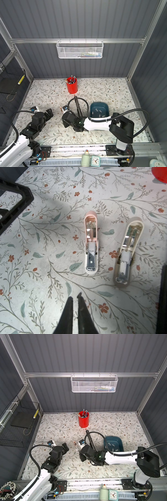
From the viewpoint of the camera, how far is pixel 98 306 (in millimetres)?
173

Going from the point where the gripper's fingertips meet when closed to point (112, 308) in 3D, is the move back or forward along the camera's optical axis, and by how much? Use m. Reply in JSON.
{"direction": "forward", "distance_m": 0.075}

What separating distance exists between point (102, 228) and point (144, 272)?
0.389 ft

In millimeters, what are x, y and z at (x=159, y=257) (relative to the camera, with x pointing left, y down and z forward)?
(-141, 11, 188)

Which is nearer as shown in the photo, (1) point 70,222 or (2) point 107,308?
(2) point 107,308

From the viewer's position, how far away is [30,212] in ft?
0.91

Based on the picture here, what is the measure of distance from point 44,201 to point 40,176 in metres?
0.13

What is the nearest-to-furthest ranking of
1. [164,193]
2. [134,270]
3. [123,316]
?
[123,316]
[134,270]
[164,193]

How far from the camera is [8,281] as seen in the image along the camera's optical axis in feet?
0.69

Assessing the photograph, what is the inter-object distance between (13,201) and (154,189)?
42.7 cm

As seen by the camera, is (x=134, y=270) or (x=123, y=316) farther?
(x=134, y=270)

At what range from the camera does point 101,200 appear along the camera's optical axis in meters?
0.25

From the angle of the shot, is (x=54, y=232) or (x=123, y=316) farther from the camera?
(x=54, y=232)

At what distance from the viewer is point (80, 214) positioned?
0.813 ft

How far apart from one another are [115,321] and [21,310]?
184 mm

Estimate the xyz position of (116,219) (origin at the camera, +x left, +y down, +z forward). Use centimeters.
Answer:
(-7.6, -6.8, 22.7)

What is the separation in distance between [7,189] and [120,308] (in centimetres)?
22.7

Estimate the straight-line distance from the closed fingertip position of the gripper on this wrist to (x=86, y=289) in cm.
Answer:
9.4

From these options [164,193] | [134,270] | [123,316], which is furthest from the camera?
[164,193]

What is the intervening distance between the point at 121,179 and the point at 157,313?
299mm

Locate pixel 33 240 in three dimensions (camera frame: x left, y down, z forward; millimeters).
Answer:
(136, -26, 241)

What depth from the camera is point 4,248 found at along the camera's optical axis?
0.25 metres

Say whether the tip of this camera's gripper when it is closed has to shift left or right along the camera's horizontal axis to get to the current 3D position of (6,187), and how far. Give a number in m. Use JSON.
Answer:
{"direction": "left", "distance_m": 0.075}

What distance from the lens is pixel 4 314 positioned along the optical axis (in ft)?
0.62

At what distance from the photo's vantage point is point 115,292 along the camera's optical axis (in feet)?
0.58

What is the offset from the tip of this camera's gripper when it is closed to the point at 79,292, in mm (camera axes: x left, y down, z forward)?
(0, 29, 90)

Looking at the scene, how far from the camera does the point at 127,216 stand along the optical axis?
0.23 m
